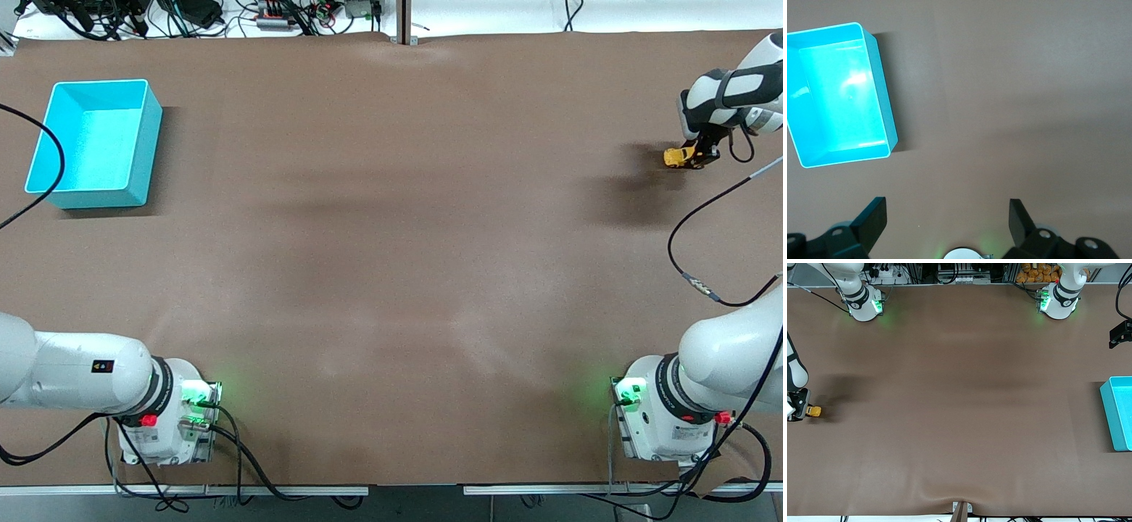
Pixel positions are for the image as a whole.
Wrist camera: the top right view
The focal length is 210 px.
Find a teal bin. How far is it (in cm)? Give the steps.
Location: (884, 108)
Edges: (825, 27), (847, 162)
Apparent size = √((847 - 825)² + (162 - 27)²) = 137 px
Actual size ≈ 33.0 cm
Depth = focal length × actual size / apparent size = 210 × 33.0 / 137 = 50.6 cm
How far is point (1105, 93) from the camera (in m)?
0.58
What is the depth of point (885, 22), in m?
0.55
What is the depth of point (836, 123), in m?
0.62
